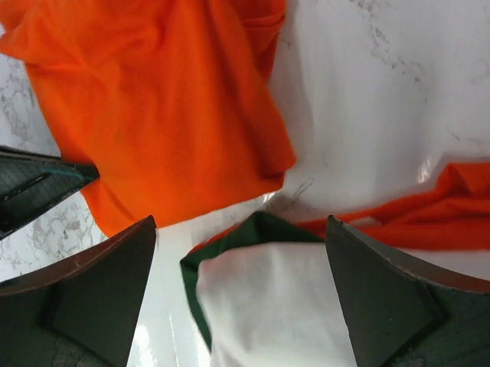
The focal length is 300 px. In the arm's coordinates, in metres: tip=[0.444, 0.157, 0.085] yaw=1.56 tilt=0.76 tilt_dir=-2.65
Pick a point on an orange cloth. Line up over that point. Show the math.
Orange cloth: pixel (150, 88)
Where the gripper would land: (281, 194)
Gap right in the picture: about -0.072 m
Gap up in the picture: about 0.070 m
Picture right, in the arm's axes = (cos(yaw), sin(yaw)) = (cos(1.56), sin(1.56)) = (0.011, 1.000)
Picture up, in the arm's axes = (-sin(yaw), cos(yaw)) = (-1.000, 0.011)
Move = gap right * picture right + gap up * picture up = -0.072 * (0.011, 1.000) + 0.070 * (-1.000, 0.011) = (-0.071, -0.071) m
Target = tip + move = (0.444, 0.157) + (-0.071, -0.071) = (0.373, 0.086) m
Distance to move = sqrt((-0.071)^2 + (-0.071)^2) = 0.100 m
Lined up before the move (within 0.02 m)? 0.100 >= 0.02, so no
